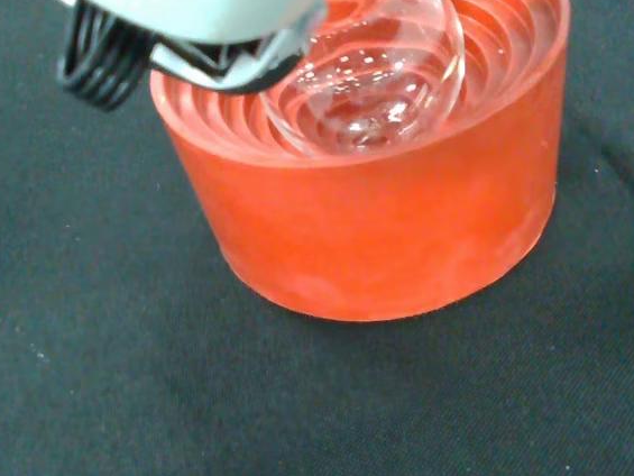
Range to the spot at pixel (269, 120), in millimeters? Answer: 171 mm
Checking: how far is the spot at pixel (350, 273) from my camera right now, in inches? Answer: 5.9 in
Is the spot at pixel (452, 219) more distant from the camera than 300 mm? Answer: no
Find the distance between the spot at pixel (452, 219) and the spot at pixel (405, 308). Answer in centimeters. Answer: 2.7 cm
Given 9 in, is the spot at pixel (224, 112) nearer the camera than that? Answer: yes
